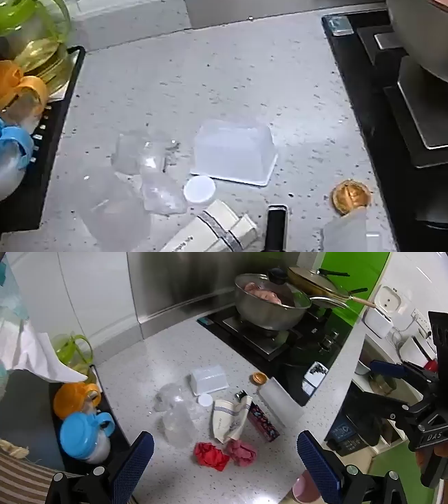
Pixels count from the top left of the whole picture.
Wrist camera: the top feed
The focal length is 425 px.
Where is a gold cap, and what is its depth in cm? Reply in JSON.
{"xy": [351, 197], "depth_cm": 37.5}
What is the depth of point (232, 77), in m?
0.512
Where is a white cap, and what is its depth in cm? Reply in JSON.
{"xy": [199, 190], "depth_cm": 40.2}
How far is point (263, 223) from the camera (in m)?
0.386
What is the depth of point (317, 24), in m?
0.561
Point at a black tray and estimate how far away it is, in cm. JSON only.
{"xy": [37, 175], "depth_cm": 45.0}
